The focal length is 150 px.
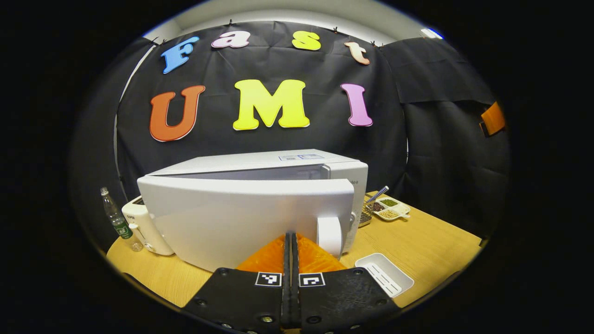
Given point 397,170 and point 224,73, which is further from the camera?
point 397,170

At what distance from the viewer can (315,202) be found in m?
0.13

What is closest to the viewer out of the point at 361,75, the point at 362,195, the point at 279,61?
the point at 362,195

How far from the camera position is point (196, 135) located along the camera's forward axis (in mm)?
501

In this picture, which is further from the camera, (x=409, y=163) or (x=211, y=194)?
(x=409, y=163)

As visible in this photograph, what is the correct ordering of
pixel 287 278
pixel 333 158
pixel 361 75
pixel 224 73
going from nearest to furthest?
pixel 287 278 < pixel 333 158 < pixel 224 73 < pixel 361 75

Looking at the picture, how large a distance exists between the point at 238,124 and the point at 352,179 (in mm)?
520

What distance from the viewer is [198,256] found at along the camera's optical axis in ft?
0.45

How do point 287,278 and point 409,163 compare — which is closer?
point 287,278

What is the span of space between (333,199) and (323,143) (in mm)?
558

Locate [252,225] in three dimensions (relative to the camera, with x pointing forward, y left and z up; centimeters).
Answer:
(13.0, 4.1, -6.2)

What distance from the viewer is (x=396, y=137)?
0.71m

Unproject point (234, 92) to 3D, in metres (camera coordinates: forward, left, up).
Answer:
(0.527, 0.264, 0.376)

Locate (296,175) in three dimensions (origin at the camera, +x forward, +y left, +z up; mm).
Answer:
(220, -2, -11)

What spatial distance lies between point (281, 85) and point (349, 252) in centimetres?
74.2

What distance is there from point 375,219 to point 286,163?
372 millimetres

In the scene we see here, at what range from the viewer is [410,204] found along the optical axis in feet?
2.33

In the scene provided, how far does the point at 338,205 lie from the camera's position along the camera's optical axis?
0.13m

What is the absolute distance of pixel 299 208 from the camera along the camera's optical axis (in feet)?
0.42

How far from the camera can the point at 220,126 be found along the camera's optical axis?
1.742 ft

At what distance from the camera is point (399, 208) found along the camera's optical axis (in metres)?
0.41

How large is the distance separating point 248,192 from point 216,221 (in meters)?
0.06

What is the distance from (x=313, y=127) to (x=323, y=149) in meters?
0.12
